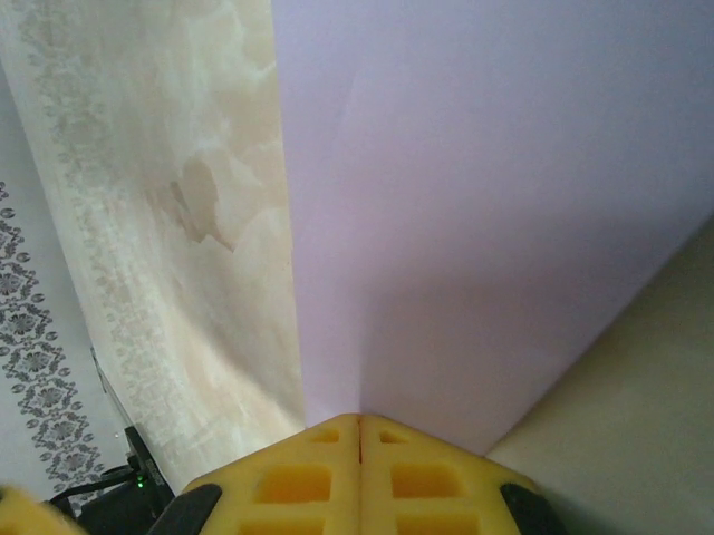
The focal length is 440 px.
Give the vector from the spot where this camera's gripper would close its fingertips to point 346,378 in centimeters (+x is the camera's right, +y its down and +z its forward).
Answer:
(-0.3, -1.2, 0.3)

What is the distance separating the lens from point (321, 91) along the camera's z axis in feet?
0.247

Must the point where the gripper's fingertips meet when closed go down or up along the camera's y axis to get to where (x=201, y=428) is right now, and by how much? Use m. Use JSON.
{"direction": "down", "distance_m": 0.045}

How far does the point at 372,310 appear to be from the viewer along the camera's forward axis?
0.083 m

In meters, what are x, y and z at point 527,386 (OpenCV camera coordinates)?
(0.023, 0.016, 0.060)

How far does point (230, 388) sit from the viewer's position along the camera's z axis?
0.544ft

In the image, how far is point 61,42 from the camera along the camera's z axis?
221 millimetres

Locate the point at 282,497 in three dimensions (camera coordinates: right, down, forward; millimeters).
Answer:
(-12, 37, 71)

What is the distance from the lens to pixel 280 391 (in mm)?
128

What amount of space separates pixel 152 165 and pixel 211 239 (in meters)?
0.050

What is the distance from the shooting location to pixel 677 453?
47mm

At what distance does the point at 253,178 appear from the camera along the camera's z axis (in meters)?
0.104

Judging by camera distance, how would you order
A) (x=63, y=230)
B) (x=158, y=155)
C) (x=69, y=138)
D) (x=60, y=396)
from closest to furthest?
(x=158, y=155) → (x=69, y=138) → (x=63, y=230) → (x=60, y=396)

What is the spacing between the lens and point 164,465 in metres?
0.380

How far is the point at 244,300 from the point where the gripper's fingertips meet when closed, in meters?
0.056

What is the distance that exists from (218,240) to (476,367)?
93mm

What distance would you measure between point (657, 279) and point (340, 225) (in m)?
0.052

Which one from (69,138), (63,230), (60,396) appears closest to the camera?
(69,138)

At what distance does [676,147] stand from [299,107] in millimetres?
61

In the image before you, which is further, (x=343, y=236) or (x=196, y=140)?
(x=196, y=140)

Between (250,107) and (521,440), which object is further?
(250,107)

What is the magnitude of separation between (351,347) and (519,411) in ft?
0.125

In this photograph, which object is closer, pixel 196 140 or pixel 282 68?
pixel 282 68

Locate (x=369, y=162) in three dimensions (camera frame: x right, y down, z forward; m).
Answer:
(0.002, -0.018, 0.072)

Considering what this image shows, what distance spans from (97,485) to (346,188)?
1.544 feet

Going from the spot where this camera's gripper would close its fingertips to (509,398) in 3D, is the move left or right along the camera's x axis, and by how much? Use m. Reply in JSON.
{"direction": "right", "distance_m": 0.021}

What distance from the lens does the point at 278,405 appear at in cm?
13.3
